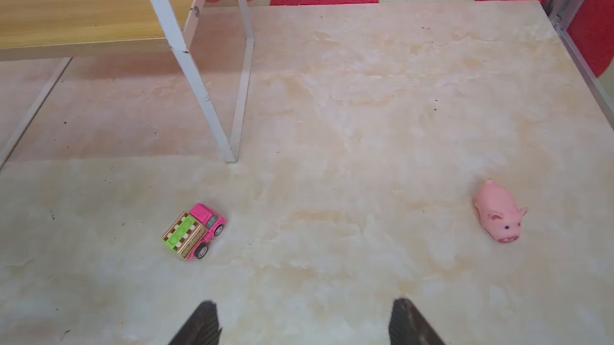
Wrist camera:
finger-to-pink pig at <501, 213> gap (millimeters) = 248
the pink vehicle at <198, 227> distance along gripper axis (millimeters) = 155
the pink vehicle at <198, 227> offset from gripper (L/R) (millimeters; use signs: + is left) = +89
